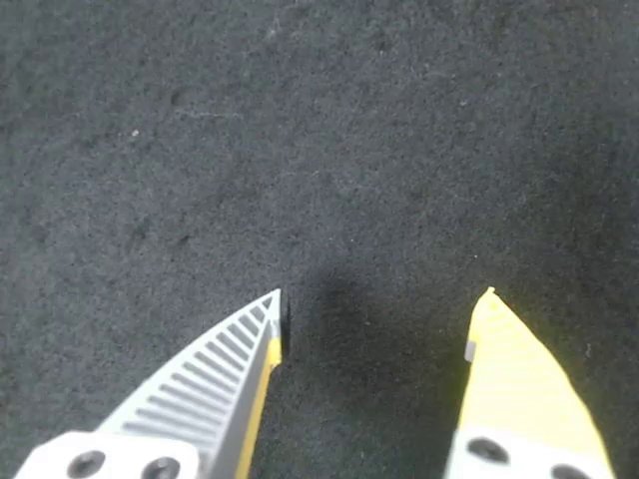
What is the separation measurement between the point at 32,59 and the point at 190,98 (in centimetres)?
5.0

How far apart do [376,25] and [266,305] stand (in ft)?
0.299

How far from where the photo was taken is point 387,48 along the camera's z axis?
14.0 centimetres

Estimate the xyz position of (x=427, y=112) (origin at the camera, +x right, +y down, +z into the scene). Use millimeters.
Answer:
(37, -37, 140)

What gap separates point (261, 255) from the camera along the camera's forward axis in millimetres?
141

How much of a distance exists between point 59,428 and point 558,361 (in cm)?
15.8

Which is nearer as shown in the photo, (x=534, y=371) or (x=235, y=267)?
(x=534, y=371)

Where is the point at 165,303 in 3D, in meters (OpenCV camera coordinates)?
(-0.045, 0.022, 0.142)

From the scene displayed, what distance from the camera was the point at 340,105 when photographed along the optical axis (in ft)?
0.460

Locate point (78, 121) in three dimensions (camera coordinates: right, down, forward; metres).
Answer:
(-0.071, -0.035, 0.141)

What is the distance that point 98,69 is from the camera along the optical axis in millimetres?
140

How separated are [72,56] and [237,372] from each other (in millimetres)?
111

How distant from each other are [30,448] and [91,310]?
0.048m

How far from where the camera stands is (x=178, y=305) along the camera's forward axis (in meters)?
0.142

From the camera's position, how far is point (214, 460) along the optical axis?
0.075 meters

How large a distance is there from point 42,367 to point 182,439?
8.9 cm

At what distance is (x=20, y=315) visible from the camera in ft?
0.467

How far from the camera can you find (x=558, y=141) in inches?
5.53

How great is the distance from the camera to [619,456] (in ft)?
0.469
